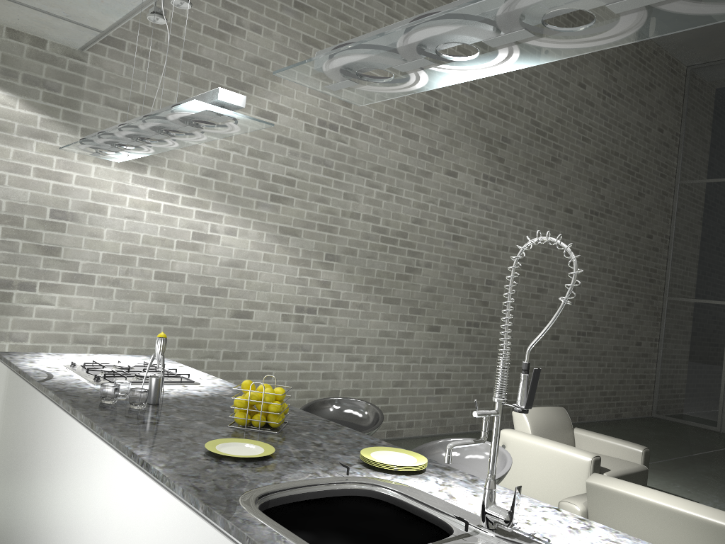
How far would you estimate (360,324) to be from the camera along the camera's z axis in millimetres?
6298

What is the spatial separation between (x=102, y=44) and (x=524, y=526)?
14.5 feet

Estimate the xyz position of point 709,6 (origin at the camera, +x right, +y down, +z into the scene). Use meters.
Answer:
(0.55, -0.42, 1.00)

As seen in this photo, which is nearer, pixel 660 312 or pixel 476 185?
pixel 476 185

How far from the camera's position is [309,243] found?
584 centimetres

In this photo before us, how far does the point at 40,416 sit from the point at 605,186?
8459 mm

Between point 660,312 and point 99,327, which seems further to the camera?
point 660,312

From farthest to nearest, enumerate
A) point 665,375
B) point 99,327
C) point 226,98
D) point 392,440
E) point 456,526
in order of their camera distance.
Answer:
point 665,375
point 392,440
point 99,327
point 226,98
point 456,526

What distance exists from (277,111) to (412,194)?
1.80 meters

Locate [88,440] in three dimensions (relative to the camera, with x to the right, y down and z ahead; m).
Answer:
(-0.93, 0.57, 2.13)

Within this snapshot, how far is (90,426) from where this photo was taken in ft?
7.00

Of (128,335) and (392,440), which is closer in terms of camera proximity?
(128,335)

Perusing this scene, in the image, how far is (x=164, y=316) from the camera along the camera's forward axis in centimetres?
497

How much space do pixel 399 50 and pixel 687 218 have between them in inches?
418

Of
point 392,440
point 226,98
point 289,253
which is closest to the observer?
point 226,98

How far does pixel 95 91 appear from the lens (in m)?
4.55

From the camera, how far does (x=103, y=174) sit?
4.61 metres

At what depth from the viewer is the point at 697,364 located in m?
10.1

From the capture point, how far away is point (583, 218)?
888 centimetres

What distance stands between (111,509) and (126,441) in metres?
0.21

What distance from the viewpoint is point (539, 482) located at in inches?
189

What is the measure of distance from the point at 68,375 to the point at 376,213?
3910mm

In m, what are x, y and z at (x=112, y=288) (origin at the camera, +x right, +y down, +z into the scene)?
(-1.87, 0.12, 4.70)
